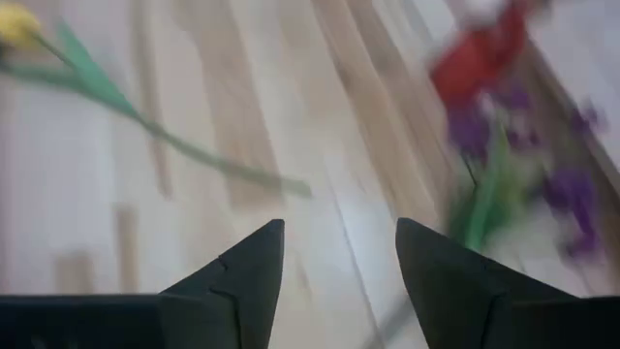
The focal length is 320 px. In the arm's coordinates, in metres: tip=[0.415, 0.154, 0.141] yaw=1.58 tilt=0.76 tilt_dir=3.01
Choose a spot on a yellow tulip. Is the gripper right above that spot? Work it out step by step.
Yellow tulip: pixel (20, 25)
Spot straight below the gripper: (297, 271)
Gap right in the image ≈ -0.246 m
Gap up in the image ≈ 0.196 m
Image right, in the arm's axes = (cos(yaw), sin(yaw)) = (cos(1.58), sin(1.58)) = (-0.009, 1.000)
Image up, in the arm's axes = (-sin(yaw), cos(yaw)) = (-1.000, -0.009)
Move = gap right × image right + gap up × image up = -0.246 × (-0.009, 1.000) + 0.196 × (-1.000, -0.009) = (-0.194, -0.248) m
Goal = tip + move = (0.415, 0.154) + (-0.194, -0.248) = (0.221, -0.094) m
Length of the move = √((-0.194)² + (-0.248)²) = 0.315 m
Lined up (within 0.02 m)? 0.315 ≥ 0.02, so no
